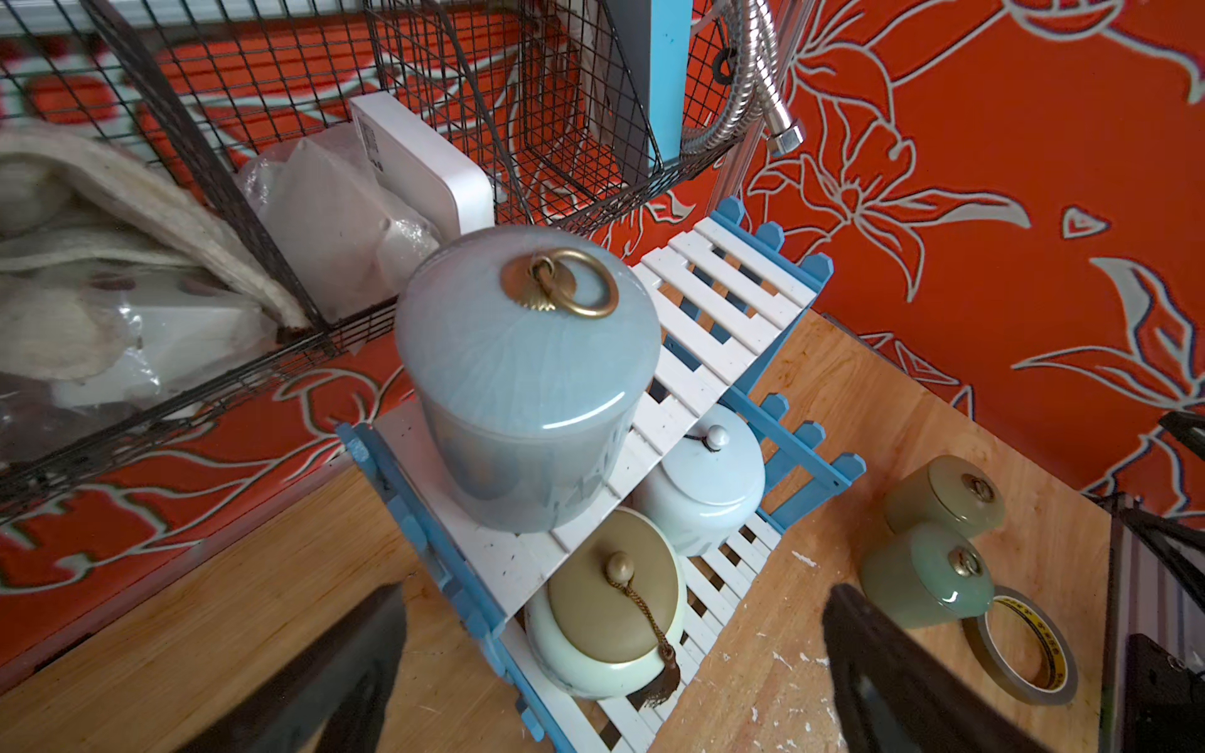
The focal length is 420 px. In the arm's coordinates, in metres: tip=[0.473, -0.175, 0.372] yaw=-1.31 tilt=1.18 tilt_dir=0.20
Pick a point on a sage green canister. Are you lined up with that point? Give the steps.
Sage green canister: pixel (926, 578)
Going straight down, the gripper lands at: (551, 709)
Gap right in the picture ≈ 0.337 m
Gap up in the picture ≈ 0.088 m
Picture right, in the arm's axes = (cos(yaw), sin(yaw)) = (cos(-1.31), sin(-1.31)) = (0.258, -0.966)
Picture up, in the arm's axes = (-sin(yaw), cos(yaw)) = (0.966, 0.258)
Move = gap right · picture right + gap up · picture up = 0.337 · (0.258, -0.966) + 0.088 · (0.966, 0.258) = (0.172, -0.303) m
Goal = tip + move = (0.473, -0.175) + (0.172, -0.303) = (0.645, -0.478) m
Length of the move = √(0.172² + (-0.303)²) = 0.348 m
Lined up (within 0.02 m)? 0.348 ≥ 0.02, so no
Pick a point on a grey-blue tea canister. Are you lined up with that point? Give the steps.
Grey-blue tea canister: pixel (529, 327)
Going straight down, the gripper lands at: (551, 709)
Gap right in the picture ≈ -0.024 m
Gap up in the picture ≈ 0.056 m
Picture right, in the arm's axes = (cos(yaw), sin(yaw)) = (cos(-1.31), sin(-1.31)) = (0.258, -0.966)
Picture up, in the arm's axes = (-sin(yaw), cos(yaw)) = (0.966, 0.258)
Move = gap right · picture right + gap up · picture up = -0.024 · (0.258, -0.966) + 0.056 · (0.966, 0.258) = (0.048, 0.038) m
Goal = tip + move = (0.473, -0.175) + (0.048, 0.038) = (0.521, -0.137) m
Length of the move = √(0.048² + 0.038²) = 0.061 m
Lined up (within 0.02 m)? 0.061 ≥ 0.02, so no
